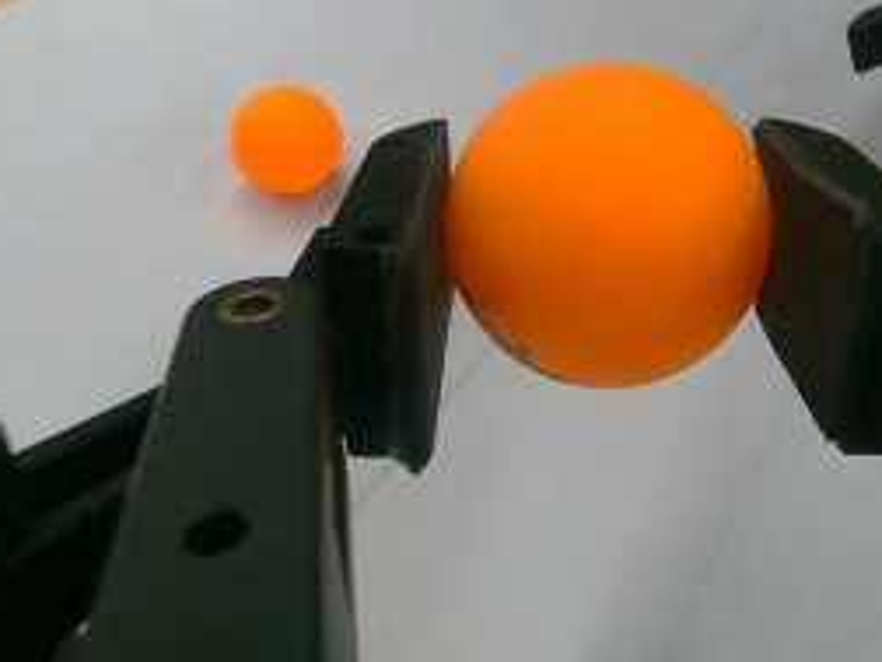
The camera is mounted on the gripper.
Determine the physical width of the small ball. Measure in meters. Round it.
approximately 0.04 meters
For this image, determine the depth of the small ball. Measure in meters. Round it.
approximately 0.26 meters
